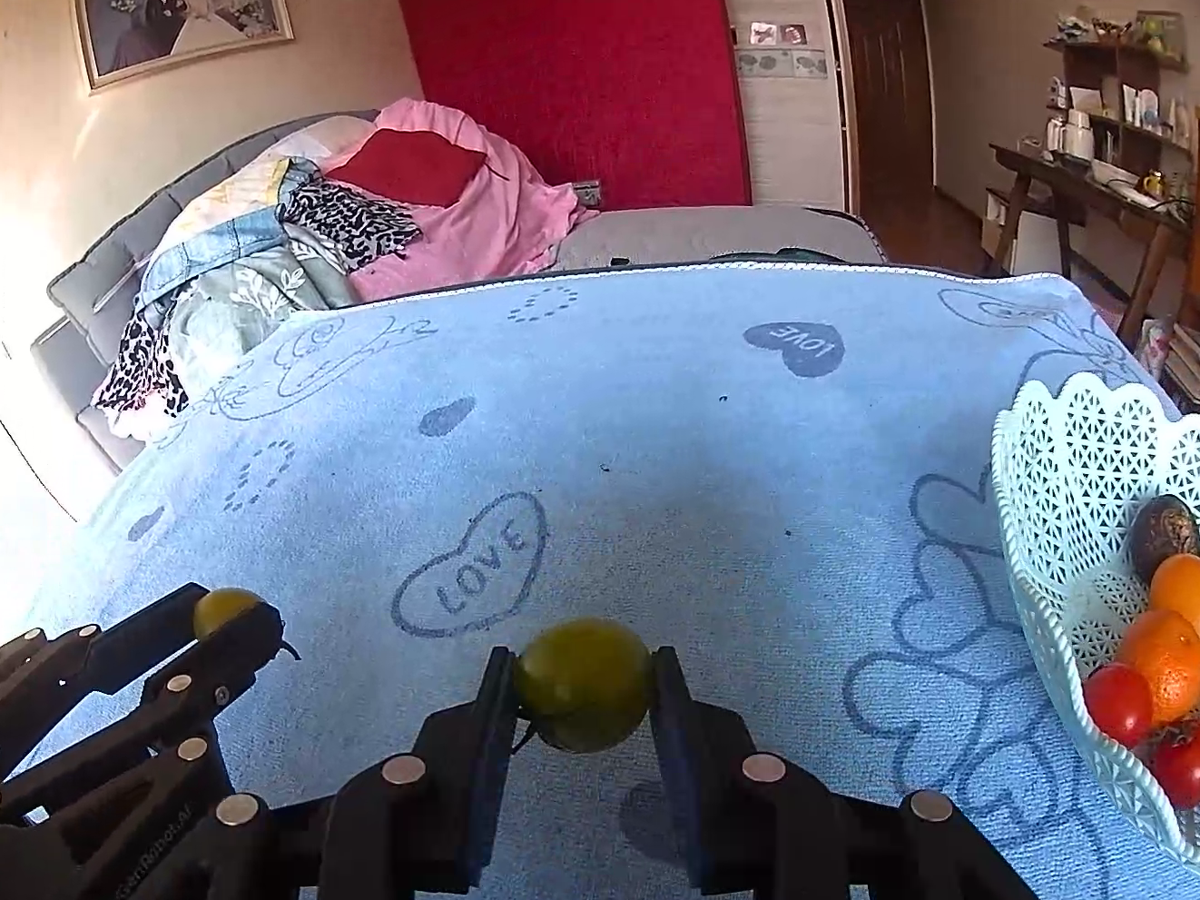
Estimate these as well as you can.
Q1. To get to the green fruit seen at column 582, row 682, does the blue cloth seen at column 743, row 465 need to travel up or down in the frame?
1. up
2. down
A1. 2

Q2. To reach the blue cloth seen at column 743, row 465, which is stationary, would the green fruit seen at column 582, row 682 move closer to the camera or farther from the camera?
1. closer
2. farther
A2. 2

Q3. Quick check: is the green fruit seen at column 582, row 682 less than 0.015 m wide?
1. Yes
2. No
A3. 2

